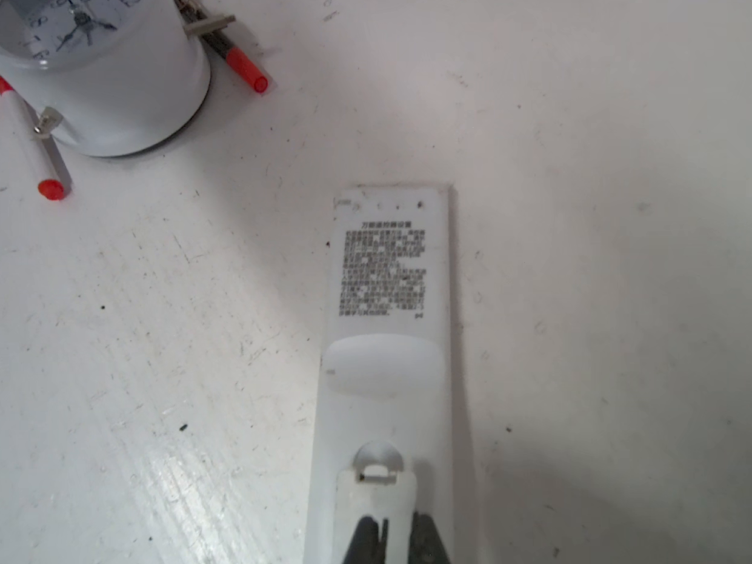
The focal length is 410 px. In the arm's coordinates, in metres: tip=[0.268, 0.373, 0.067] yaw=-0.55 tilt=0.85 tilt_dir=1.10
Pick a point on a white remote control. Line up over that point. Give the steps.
White remote control: at (388, 297)
Spot straight below the gripper: (405, 514)
Gap right in the image ≈ -0.005 m
Gap up in the image ≈ 0.071 m
Image right, in the arm's axes = (cos(yaw), sin(yaw)) = (cos(-0.55), sin(-0.55)) = (0.853, -0.523)
Image up, in the arm's axes = (-sin(yaw), cos(yaw)) = (0.523, 0.853)
Move = gap right · image right + gap up · image up = -0.005 · (0.853, -0.523) + 0.071 · (0.523, 0.853) = (0.033, 0.063) m
New position = tip + move = (0.268, 0.373) + (0.033, 0.063) = (0.301, 0.436) m
Distance to move = √(0.033² + 0.063²) = 0.071 m
Lined up already (within 0.02 m)? 0.071 ≥ 0.02, so no
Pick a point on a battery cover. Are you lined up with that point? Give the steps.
Battery cover: at (377, 498)
Spot straight below the gripper: (405, 514)
Gap right in the image ≈ -0.007 m
Gap up in the image ≈ 0.006 m
Image right, in the arm's axes = (cos(yaw), sin(yaw)) = (cos(-0.55), sin(-0.55)) = (0.853, -0.523)
Image up, in the arm's axes = (-sin(yaw), cos(yaw)) = (0.523, 0.853)
Move = gap right · image right + gap up · image up = -0.007 · (0.853, -0.523) + 0.006 · (0.523, 0.853) = (-0.003, 0.009) m
New position = tip + move = (0.268, 0.373) + (-0.003, 0.009) = (0.265, 0.382) m
Distance to move = √((-0.003)² + 0.009²) = 0.009 m
Lined up (within 0.02 m)? 0.009 < 0.02, so yes
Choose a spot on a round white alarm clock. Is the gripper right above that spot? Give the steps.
Round white alarm clock: at (93, 59)
Spot straight below the gripper: (405, 514)
Gap right in the image ≈ -0.122 m
Gap up in the image ≈ 0.161 m
Image right, in the arm's axes = (cos(yaw), sin(yaw)) = (cos(-0.55), sin(-0.55)) = (0.853, -0.523)
Image up, in the arm's axes = (-sin(yaw), cos(yaw)) = (0.523, 0.853)
Move = gap right · image right + gap up · image up = -0.122 · (0.853, -0.523) + 0.161 · (0.523, 0.853) = (-0.020, 0.201) m
New position = tip + move = (0.268, 0.373) + (-0.020, 0.201) = (0.248, 0.574) m
Distance to move = √((-0.020)² + 0.201²) = 0.202 m
Lined up (within 0.02 m)? 0.202 ≥ 0.02, so no
